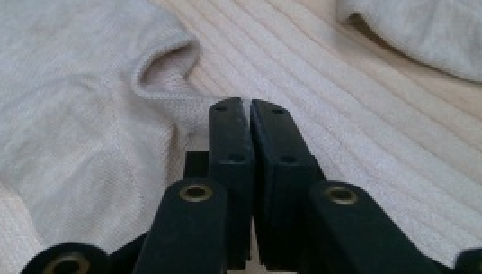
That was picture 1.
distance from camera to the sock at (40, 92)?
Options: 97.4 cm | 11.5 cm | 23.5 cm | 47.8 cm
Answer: 11.5 cm
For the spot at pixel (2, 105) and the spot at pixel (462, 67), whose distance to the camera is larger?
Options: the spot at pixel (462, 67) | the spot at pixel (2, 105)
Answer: the spot at pixel (462, 67)
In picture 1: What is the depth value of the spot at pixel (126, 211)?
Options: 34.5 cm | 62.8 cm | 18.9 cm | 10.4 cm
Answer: 10.4 cm
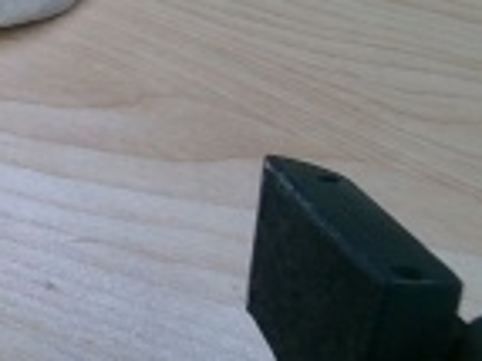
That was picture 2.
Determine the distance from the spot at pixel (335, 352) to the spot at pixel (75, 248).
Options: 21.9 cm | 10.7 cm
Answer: 10.7 cm
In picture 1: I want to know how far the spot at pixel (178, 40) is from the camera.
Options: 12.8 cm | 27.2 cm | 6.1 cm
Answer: 12.8 cm
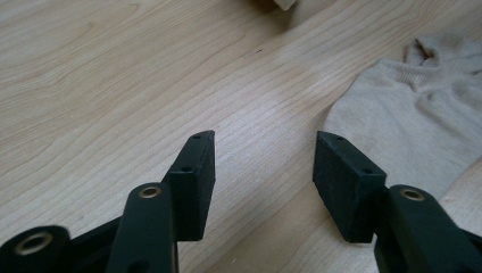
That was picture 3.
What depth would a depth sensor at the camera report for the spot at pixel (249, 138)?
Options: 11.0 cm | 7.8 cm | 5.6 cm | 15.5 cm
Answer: 15.5 cm
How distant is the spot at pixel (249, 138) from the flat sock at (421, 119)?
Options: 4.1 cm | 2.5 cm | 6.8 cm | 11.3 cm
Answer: 11.3 cm
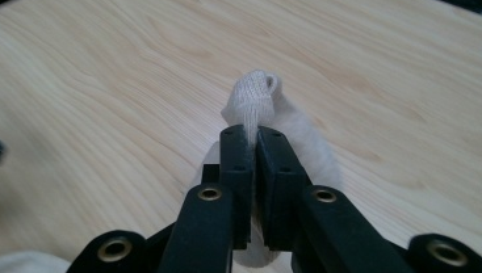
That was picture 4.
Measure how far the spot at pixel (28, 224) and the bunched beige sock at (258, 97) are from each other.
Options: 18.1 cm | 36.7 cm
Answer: 18.1 cm
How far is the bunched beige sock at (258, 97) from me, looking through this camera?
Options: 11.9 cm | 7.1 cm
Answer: 11.9 cm
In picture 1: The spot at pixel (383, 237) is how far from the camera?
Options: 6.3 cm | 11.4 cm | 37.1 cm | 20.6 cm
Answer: 6.3 cm
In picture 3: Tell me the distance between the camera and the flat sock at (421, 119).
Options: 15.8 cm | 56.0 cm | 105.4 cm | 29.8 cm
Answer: 15.8 cm
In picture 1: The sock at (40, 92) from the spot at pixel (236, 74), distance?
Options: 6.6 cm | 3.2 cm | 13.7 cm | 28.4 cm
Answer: 6.6 cm
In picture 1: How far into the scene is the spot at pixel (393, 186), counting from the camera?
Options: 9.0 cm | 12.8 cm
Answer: 12.8 cm
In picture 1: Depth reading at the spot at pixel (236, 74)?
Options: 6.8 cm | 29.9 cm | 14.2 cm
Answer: 14.2 cm
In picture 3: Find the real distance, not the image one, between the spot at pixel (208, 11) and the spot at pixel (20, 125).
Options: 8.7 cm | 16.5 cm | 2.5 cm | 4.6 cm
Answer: 16.5 cm
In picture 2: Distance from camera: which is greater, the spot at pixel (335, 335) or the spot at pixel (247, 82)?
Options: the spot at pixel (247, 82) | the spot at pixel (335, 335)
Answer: the spot at pixel (247, 82)
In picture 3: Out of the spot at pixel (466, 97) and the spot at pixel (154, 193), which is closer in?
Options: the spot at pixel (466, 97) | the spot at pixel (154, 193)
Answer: the spot at pixel (154, 193)
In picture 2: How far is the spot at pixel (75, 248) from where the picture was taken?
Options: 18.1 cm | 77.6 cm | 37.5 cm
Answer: 18.1 cm
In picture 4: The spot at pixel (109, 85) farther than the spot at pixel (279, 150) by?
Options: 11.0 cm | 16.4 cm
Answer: 16.4 cm
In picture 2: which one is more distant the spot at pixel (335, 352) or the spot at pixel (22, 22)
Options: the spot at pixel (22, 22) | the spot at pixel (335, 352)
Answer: the spot at pixel (22, 22)
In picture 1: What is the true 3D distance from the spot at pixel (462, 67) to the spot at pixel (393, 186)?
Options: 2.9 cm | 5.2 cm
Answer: 5.2 cm
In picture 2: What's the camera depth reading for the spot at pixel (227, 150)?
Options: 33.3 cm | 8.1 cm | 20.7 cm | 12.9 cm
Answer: 20.7 cm
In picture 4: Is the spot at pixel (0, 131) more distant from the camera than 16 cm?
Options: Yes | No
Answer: Yes
